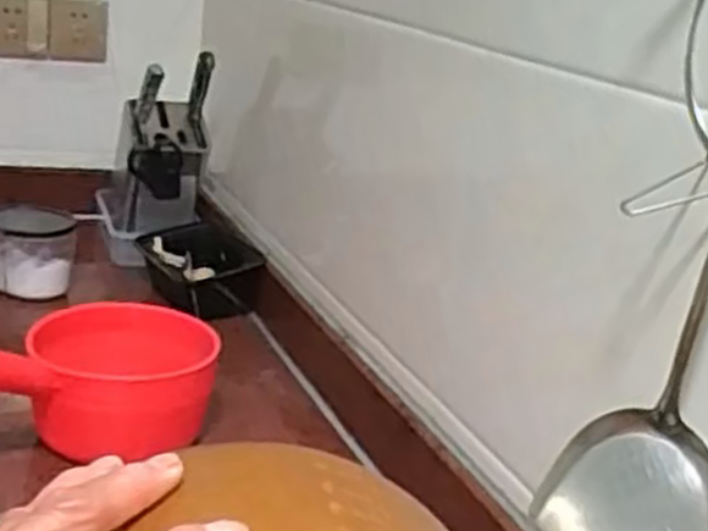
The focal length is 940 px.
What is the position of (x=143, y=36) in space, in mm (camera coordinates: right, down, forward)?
(-346, -377, 1537)

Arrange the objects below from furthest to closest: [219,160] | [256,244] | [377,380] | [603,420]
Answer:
[219,160] > [256,244] > [377,380] > [603,420]

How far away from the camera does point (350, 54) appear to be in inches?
55.15

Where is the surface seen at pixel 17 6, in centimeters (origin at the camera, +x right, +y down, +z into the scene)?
(-54.8, -42.2, 152.5)

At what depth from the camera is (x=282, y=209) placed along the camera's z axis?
1605 millimetres

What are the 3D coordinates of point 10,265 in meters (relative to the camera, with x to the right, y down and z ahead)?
(-0.446, 0.000, 1.224)

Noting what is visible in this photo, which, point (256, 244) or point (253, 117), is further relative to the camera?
point (253, 117)

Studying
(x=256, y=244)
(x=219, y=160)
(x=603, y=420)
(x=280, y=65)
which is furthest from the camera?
(x=219, y=160)

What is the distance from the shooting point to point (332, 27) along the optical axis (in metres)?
1.371

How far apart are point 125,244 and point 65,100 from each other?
32.1 centimetres

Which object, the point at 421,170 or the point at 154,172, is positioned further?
the point at 421,170

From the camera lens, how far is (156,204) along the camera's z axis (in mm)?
1439

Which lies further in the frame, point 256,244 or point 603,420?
point 256,244

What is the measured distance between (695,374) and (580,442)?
0.247ft

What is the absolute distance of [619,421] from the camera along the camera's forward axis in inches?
21.16

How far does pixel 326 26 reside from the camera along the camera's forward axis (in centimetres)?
136.8

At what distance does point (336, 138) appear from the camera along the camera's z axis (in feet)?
4.951

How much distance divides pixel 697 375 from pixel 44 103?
129.2 cm

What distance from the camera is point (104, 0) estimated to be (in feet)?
5.027

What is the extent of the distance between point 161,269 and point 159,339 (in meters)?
0.356

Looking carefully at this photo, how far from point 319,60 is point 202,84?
0.180 metres

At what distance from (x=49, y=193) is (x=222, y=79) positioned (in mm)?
360

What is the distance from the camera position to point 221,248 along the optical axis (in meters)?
1.308
